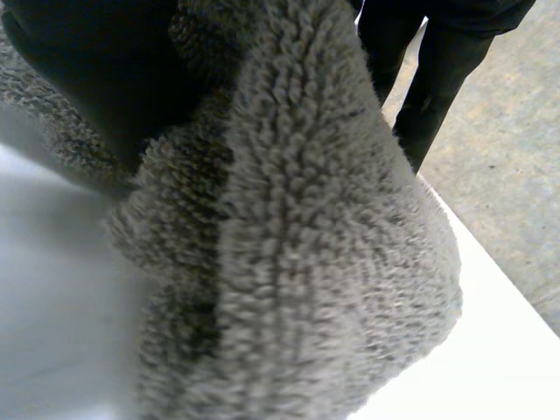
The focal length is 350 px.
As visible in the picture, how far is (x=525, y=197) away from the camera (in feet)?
1.821

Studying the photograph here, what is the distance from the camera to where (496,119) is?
615 millimetres

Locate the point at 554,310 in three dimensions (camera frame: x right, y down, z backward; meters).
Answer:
(0.402, 0.150, -0.496)

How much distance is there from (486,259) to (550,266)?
9.5 cm

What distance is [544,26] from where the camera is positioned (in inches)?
23.41

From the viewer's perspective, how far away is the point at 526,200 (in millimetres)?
553

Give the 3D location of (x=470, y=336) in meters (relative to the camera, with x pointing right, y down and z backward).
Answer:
(0.133, 0.089, -0.236)

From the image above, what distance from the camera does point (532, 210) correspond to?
0.544m

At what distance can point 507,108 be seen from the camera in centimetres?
60.7

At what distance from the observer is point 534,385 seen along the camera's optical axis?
25.6cm

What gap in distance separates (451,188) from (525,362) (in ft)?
1.382

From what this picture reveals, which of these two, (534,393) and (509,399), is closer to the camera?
(509,399)

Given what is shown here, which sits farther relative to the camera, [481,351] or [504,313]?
[504,313]

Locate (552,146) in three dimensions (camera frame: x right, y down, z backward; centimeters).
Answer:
(44.0, -9.7, -54.5)

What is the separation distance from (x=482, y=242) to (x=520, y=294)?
10.8 cm

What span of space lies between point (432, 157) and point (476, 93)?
0.467 ft

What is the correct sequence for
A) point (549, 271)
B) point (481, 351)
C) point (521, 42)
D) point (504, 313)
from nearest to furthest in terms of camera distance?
point (481, 351), point (504, 313), point (549, 271), point (521, 42)

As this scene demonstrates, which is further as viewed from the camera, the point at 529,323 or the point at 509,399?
the point at 529,323

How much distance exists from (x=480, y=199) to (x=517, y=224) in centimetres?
7.2

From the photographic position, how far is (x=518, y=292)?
1.663 ft

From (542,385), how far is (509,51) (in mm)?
598

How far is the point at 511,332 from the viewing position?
31.5 centimetres

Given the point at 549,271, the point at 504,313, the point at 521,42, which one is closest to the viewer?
the point at 504,313
